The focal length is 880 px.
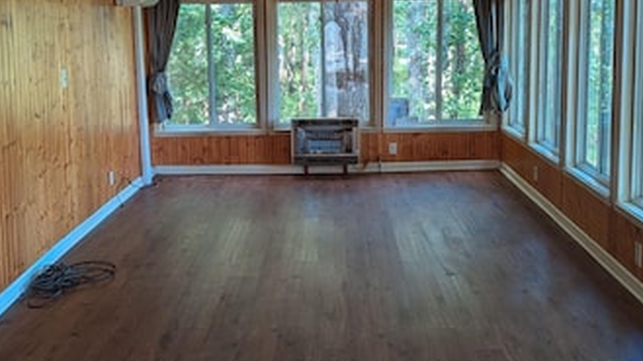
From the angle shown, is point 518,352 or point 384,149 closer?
point 518,352

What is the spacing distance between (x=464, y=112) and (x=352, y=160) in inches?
54.6

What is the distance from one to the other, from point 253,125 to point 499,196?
289 centimetres

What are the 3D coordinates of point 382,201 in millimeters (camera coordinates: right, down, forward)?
(560, 199, 8222)

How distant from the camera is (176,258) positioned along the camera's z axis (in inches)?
252

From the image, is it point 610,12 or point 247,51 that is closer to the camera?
point 610,12

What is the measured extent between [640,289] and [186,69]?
5.74 meters

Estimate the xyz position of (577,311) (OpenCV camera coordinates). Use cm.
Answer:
(149, 76, 518)

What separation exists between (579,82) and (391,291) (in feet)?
8.72

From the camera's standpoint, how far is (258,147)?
974cm

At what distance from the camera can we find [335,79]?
9.72 meters

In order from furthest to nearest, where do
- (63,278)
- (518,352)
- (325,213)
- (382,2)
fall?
(382,2) > (325,213) > (63,278) > (518,352)

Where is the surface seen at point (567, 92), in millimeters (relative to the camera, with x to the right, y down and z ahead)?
(1998, -715, 7208)

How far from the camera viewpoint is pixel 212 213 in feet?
25.7

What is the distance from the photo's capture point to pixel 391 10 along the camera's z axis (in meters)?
9.53

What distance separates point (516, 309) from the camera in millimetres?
5224

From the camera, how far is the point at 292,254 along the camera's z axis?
6.47 metres

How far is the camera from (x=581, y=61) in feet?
23.0

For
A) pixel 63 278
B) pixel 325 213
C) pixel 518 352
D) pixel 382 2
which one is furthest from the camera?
pixel 382 2

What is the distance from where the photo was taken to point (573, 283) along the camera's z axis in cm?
570

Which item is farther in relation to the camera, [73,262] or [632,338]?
[73,262]

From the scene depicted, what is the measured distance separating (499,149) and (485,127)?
280mm

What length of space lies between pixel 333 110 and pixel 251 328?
5.12 meters
